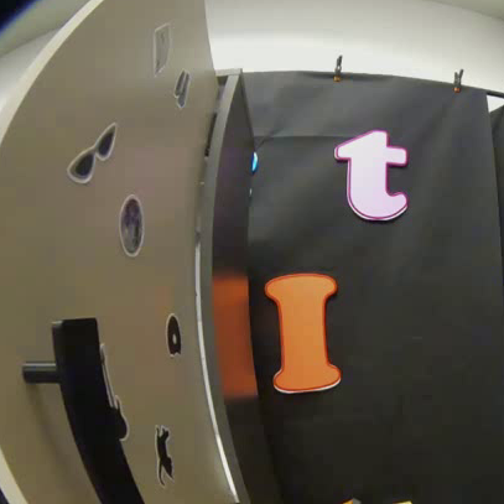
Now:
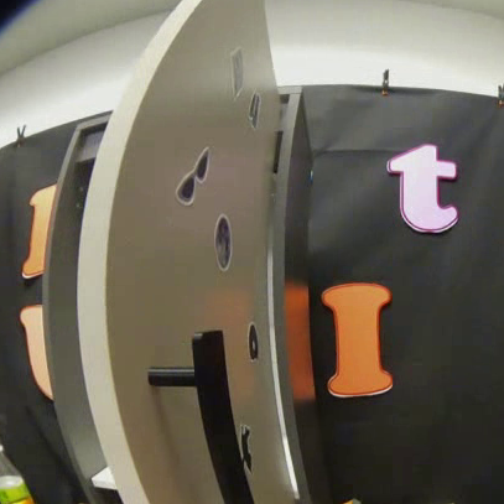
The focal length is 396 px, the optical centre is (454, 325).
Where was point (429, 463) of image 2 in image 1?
[381, 461]
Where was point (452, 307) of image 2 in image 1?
[401, 298]
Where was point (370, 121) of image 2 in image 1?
[319, 108]
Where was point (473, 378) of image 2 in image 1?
[424, 371]
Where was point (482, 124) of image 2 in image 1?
[435, 110]
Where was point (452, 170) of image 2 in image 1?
[402, 156]
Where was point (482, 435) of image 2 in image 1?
[435, 430]
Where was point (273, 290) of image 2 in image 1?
[200, 279]
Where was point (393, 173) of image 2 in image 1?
[340, 160]
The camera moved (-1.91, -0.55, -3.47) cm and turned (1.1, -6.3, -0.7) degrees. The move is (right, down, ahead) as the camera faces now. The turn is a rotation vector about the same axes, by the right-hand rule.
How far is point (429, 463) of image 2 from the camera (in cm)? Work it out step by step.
Match in image 1: (381, 461)
Lens distortion: too large to triangulate
Depth by eye ≈ 101.7 cm
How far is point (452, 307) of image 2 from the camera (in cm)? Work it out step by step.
Match in image 1: (401, 298)
Lens distortion: small
Corrected for the turn = (401, 298) rotated by (-1.1, 6.3, 0.7) degrees = (445, 305)
Disparity in x = 445 − 452 = -7 px, too small to triangulate
Depth by eye ≈ 103.2 cm
